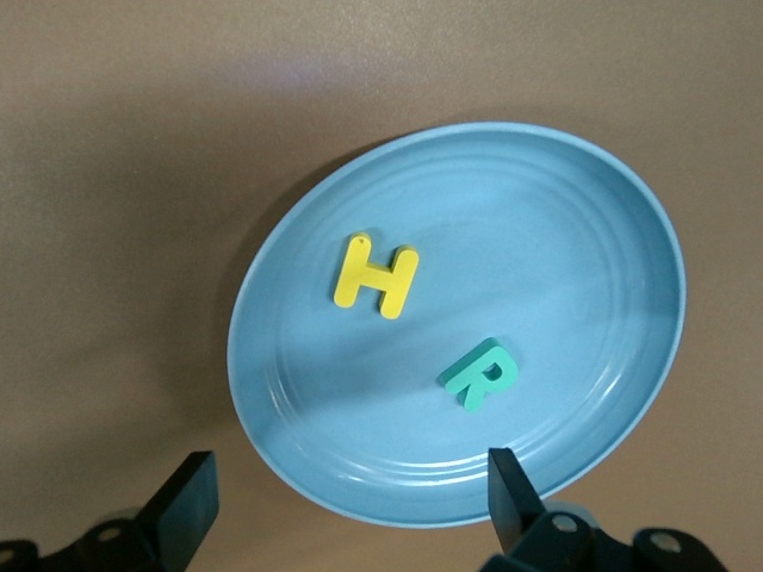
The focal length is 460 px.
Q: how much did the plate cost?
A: Can't tell the plate's price from a photo.
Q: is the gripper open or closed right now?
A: It's open, with a wide gap between the two jaws.
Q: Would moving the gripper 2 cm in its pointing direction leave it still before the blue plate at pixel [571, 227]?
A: yep
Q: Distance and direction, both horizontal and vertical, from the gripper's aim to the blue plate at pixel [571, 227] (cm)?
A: right 9.2 cm; up 8.1 cm
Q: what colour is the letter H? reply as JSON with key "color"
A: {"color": "yellow"}
